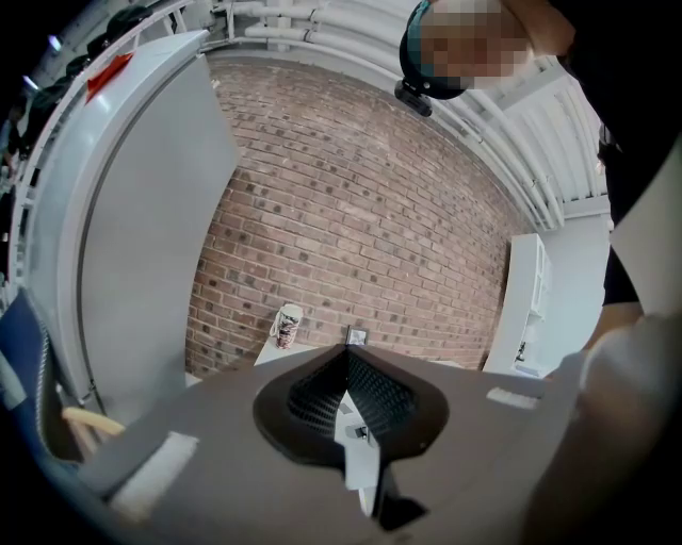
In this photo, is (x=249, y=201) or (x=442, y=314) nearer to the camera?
(x=249, y=201)

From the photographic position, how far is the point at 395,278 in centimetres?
80.4

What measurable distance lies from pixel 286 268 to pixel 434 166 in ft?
3.593

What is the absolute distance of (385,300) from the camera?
792mm

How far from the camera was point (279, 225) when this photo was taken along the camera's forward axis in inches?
26.10

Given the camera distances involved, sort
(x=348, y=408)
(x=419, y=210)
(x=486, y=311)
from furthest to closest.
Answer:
(x=486, y=311) → (x=419, y=210) → (x=348, y=408)

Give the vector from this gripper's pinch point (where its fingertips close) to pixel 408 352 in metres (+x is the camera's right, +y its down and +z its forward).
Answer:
(0.375, 0.433, 0.731)

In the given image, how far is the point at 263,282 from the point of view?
0.653m

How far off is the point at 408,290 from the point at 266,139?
1065 millimetres

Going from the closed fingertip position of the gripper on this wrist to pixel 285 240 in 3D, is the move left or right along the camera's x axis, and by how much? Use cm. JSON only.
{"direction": "left", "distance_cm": 25.8}

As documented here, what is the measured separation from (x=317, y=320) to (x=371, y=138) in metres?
1.014

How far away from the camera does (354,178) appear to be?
738 mm

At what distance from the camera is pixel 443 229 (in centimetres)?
88.3

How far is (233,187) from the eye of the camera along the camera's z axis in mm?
605

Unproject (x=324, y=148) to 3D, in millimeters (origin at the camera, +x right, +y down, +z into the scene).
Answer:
(-92, -610, 697)

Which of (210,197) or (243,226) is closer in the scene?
(210,197)

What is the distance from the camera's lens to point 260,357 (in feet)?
1.593

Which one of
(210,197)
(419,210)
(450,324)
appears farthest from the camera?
(450,324)

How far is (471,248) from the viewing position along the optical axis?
95.6 cm

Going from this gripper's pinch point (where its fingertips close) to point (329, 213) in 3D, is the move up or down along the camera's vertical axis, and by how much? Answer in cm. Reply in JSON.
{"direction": "up", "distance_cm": 31.1}

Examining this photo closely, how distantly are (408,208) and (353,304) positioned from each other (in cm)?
59.6

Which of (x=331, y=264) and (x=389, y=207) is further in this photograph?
(x=389, y=207)

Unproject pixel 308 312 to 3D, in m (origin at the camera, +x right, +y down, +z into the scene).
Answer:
(-0.154, 0.193, 0.702)

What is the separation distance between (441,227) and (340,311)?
0.776m

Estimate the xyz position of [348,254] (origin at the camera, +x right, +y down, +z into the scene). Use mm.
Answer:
(29, -68, 741)

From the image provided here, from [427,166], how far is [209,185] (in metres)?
1.150

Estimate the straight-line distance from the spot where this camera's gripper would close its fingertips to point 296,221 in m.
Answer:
0.663
